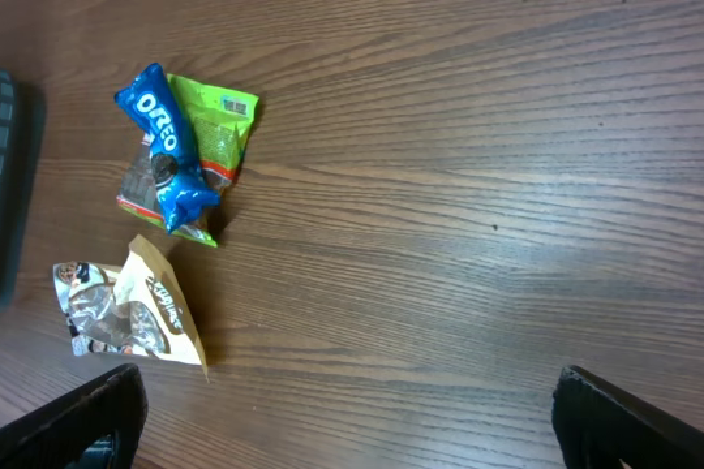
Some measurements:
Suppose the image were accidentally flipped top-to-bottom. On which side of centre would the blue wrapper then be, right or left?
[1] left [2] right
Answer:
[1]
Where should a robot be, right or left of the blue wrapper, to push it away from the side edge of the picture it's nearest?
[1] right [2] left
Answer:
[2]
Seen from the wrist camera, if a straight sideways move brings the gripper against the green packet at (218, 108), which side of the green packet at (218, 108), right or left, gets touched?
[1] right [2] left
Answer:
[1]
